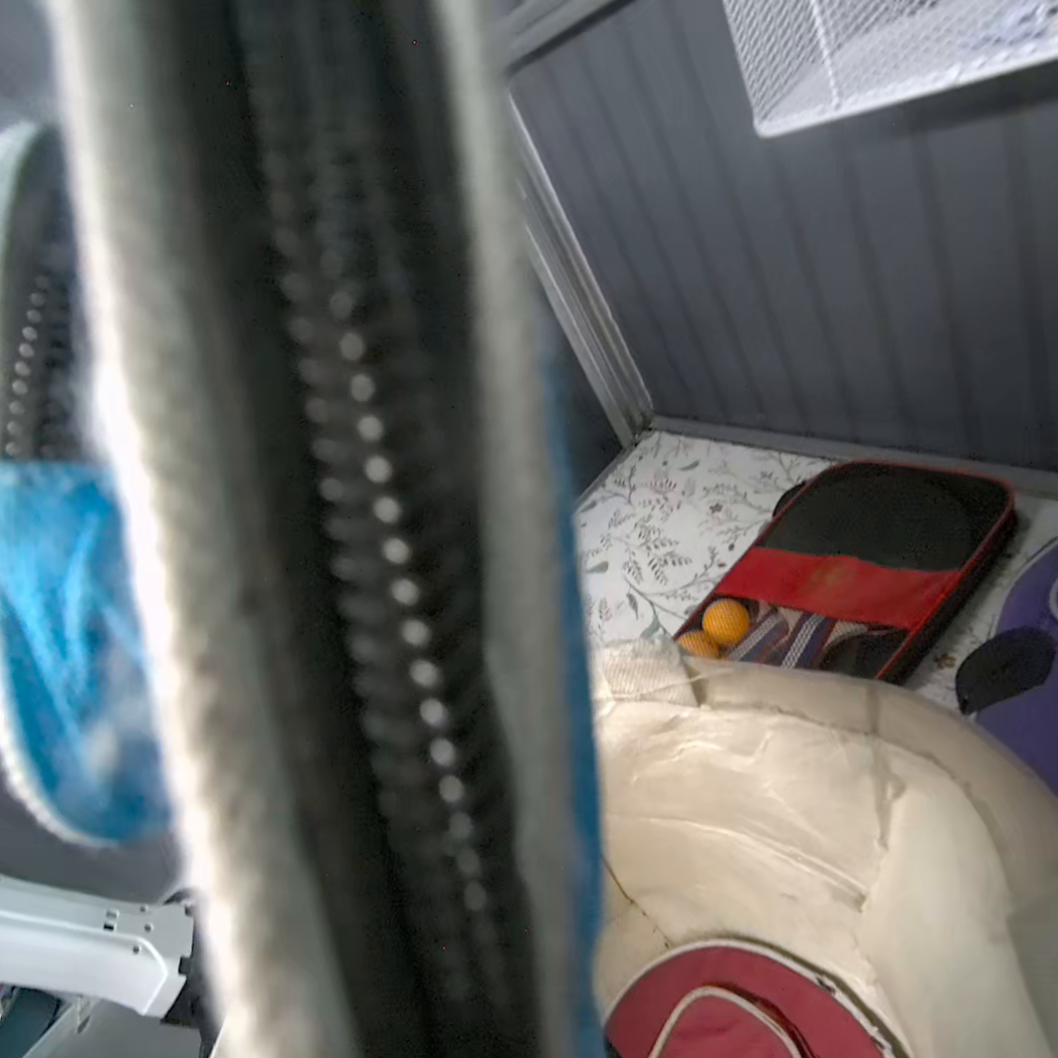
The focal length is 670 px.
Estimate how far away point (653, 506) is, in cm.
81.8
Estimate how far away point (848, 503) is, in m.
0.607
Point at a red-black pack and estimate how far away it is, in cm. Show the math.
Position in the image: (879, 544)
Edge pixels: (776, 512), (935, 638)
Size in pixels = √((935 − 776)² + (638 − 512)²) = 203 px
Physical size ≈ 17.7 cm
Distance from the camera = focal length × physical size ÷ size in pixels = 670 × 17.7 ÷ 203 = 58.4 cm
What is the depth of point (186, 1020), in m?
0.539
